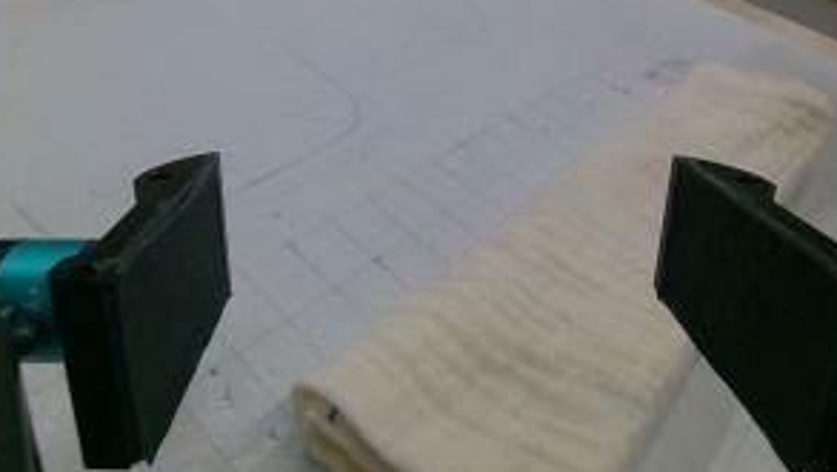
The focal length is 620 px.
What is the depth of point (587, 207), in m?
0.222
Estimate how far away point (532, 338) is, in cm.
17.4
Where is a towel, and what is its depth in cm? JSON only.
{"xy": [489, 401], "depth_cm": 15.9}
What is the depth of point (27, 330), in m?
0.073
